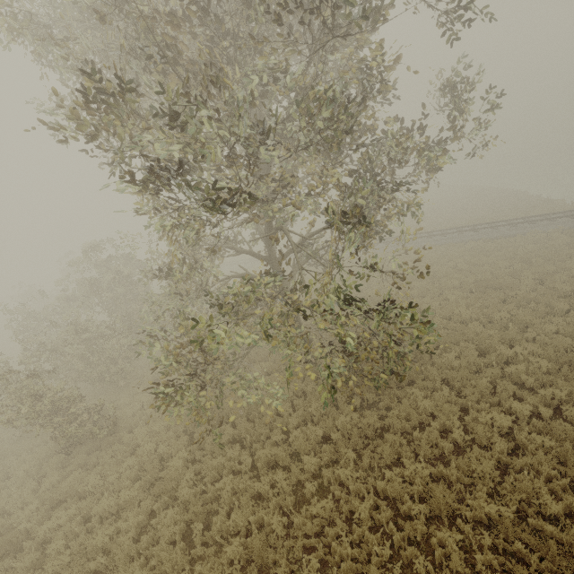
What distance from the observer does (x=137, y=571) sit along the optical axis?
673 cm

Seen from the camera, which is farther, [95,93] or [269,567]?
[269,567]

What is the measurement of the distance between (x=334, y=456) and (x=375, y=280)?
1440 centimetres

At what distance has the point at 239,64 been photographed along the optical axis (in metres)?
6.65

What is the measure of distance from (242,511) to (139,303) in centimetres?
1355

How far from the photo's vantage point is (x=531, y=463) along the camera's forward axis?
22.9 feet

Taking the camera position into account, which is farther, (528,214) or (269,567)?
(528,214)

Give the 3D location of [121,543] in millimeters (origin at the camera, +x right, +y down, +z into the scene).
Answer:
(-4227, 6564, 7332)

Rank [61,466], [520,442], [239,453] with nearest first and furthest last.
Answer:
[520,442] → [239,453] → [61,466]

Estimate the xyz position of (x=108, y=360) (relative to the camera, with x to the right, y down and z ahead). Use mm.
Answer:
(-9269, 3786, 14867)

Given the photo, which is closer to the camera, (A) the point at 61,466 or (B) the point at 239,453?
(B) the point at 239,453

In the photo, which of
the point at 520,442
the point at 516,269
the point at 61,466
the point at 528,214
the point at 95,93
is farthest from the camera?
the point at 528,214

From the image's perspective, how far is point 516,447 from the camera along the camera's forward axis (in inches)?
303

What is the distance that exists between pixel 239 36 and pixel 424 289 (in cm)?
1519

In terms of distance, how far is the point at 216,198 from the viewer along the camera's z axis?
4844 millimetres

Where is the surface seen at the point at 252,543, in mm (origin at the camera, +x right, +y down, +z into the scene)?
(-817, 6078, 6789)

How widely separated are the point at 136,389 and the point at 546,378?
1718cm

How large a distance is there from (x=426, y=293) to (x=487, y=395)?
808 cm

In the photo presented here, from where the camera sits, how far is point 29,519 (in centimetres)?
920

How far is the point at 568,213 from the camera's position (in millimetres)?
22719

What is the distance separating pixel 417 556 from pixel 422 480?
1.64 metres

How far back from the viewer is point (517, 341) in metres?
10.7

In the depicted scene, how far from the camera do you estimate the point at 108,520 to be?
8664 millimetres
